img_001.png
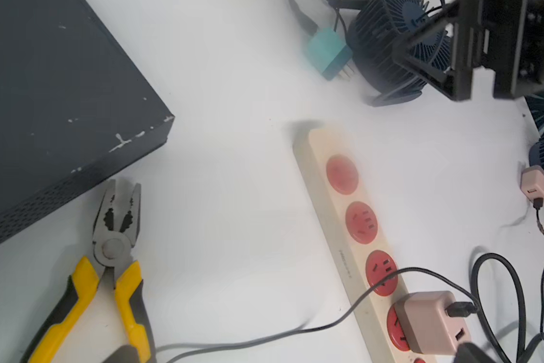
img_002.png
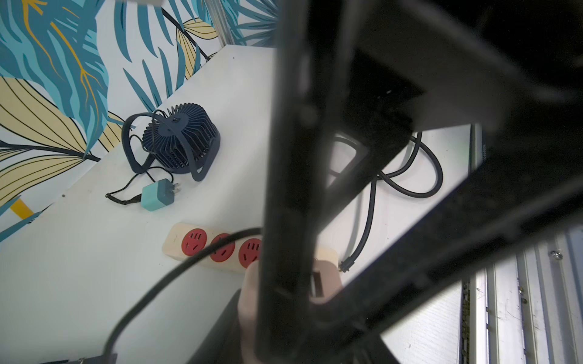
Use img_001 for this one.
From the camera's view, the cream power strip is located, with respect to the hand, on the right.
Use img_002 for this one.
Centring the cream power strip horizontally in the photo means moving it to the right.
